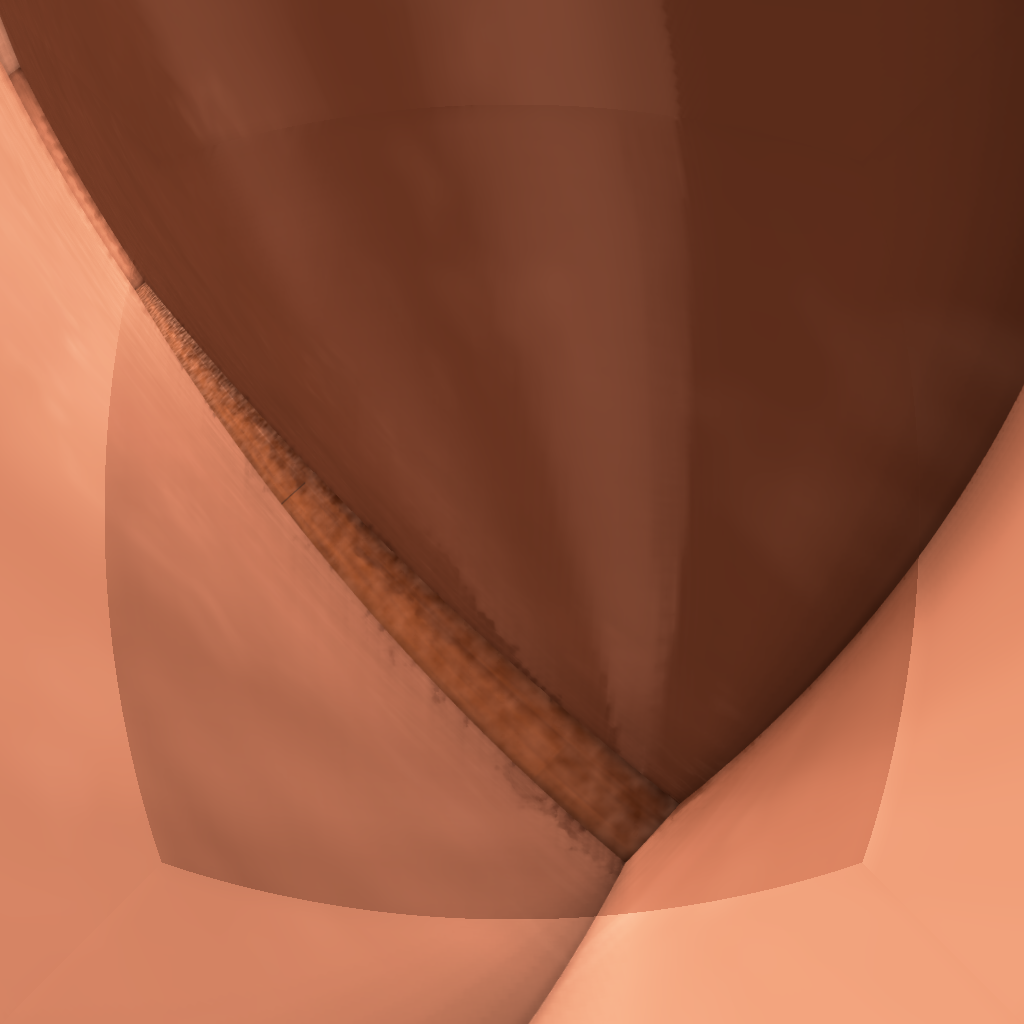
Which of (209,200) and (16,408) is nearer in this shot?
(16,408)

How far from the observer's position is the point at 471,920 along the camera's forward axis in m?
0.149

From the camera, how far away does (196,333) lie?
2141 mm

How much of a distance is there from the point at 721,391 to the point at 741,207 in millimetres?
57

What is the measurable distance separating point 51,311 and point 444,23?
14.48 inches

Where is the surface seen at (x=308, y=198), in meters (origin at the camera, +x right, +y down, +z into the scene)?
(-0.112, -0.172, 0.234)

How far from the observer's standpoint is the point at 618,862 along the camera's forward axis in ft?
2.601

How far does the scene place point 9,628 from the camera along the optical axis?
68 millimetres

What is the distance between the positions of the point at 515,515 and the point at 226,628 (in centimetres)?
20.9

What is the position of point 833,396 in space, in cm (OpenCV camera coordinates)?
(7.8, -2.8, 10.7)

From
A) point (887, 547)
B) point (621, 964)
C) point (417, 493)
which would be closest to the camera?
point (621, 964)

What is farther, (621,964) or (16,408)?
(16,408)

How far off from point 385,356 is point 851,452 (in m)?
0.288

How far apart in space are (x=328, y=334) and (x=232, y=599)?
237 mm

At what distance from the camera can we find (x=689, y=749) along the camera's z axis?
19.29 inches

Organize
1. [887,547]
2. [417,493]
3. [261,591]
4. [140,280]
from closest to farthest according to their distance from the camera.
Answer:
[887,547] → [261,591] → [417,493] → [140,280]

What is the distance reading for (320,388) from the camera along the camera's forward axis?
581 mm

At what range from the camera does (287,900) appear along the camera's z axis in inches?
3.34

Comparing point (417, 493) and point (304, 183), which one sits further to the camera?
point (417, 493)

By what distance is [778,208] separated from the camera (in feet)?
0.274

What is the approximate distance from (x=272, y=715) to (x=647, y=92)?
0.229 meters

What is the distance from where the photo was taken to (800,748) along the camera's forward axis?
0.385 feet

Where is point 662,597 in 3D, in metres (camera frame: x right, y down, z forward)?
(0.082, 0.046, 0.271)
